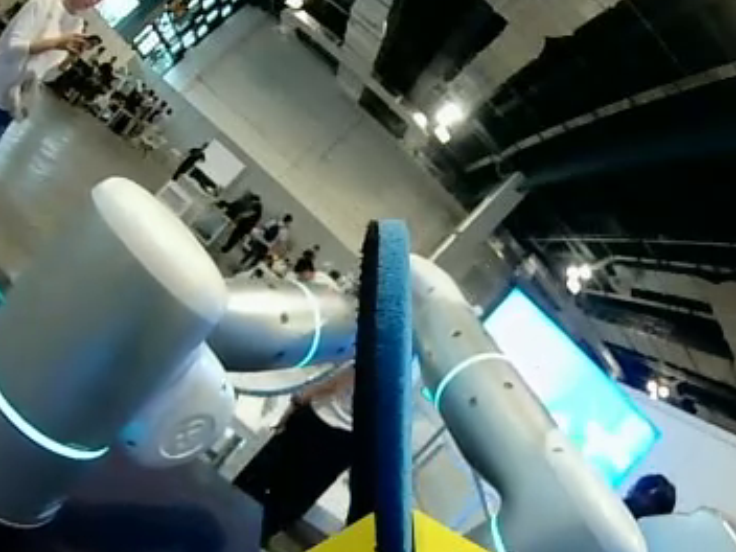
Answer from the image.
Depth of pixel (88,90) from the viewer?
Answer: I'd estimate 693 centimetres.
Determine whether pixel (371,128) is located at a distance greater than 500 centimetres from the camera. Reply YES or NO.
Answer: YES
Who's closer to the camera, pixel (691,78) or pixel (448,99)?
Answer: Pixel (691,78).
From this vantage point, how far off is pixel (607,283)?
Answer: 737 centimetres from the camera.
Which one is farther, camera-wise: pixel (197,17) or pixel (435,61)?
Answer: Pixel (197,17) is the farther one.
